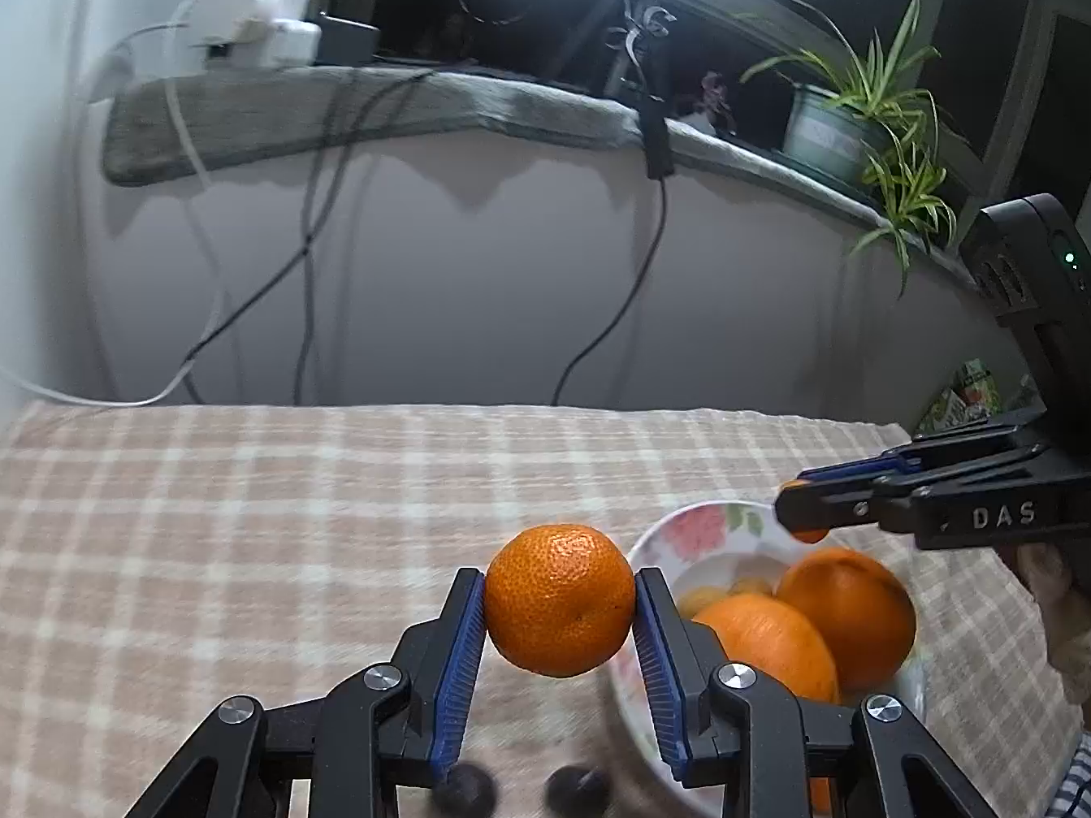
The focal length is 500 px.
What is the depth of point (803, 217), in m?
0.428
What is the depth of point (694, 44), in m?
0.850
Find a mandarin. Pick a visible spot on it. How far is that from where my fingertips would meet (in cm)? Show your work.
Where the fingertips would meet: pixel (557, 583), depth ≈ 13.1 cm
Mandarin: pixel (560, 601), depth ≈ 10.6 cm
Ahead = object depth − fingertip depth = 10.6 − 13.1 = -2.5 cm
Right of the fingertips ≈ 0.1 cm
Down from the fingertips ≈ -0.2 cm
Distance = √(ahead² + right² + down²) = √((-2.5)² + 0.1² + (-0.2)²) = 2.5 cm
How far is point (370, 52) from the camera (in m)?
0.288
